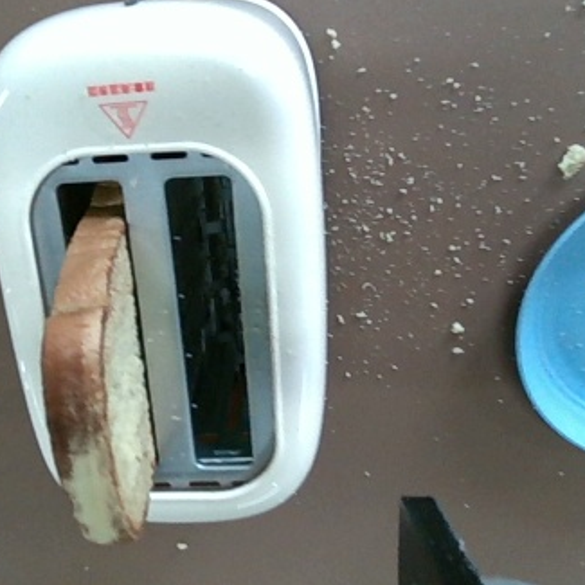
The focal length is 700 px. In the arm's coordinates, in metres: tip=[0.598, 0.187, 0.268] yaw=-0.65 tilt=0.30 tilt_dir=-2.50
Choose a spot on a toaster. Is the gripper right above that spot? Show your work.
Toaster: pixel (146, 107)
Going straight down, the gripper lands at: (237, 297)
Offset right in the picture ≈ -0.030 m
Offset up in the picture ≈ 0.075 m
Picture right, in the arm's axes = (cos(yaw), sin(yaw)) = (cos(-0.65), sin(-0.65)) = (0.796, -0.605)
Picture up, in the arm's axes = (-sin(yaw), cos(yaw)) = (0.605, 0.796)
Move = offset right * picture right + offset up * picture up = -0.030 * (0.796, -0.605) + 0.075 * (0.605, 0.796) = (0.021, 0.078) m
Target = tip + move = (0.598, 0.187) + (0.021, 0.078) = (0.619, 0.265) m
Length of the move = sqrt(0.021^2 + 0.078^2) = 0.081 m
Lined up (within 0.02 m)? 0.081 >= 0.02, so no
